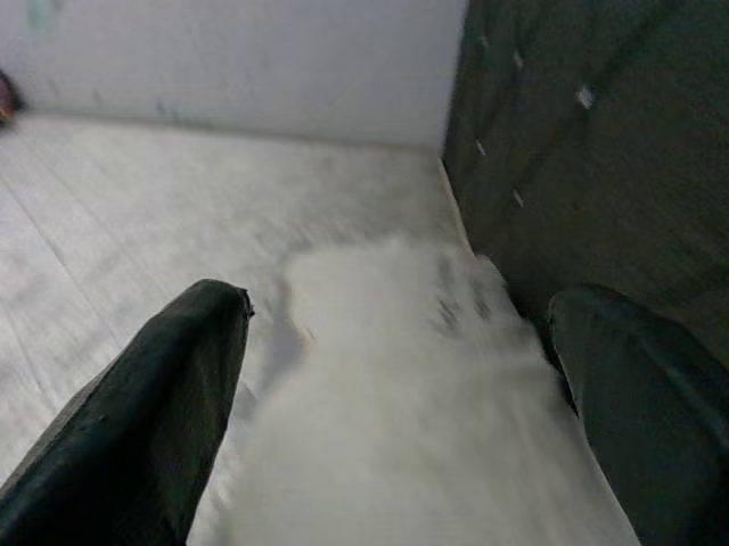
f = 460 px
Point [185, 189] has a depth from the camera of 103.8cm.
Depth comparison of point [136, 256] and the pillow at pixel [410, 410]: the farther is point [136, 256].
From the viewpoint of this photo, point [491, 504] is 30.4cm away.
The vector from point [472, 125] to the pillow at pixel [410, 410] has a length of 79.7cm.
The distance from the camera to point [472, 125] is 100.3cm.
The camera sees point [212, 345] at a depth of 8.0cm.
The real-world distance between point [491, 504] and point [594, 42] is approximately 46.9cm.
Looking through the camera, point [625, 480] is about 7.9cm away.
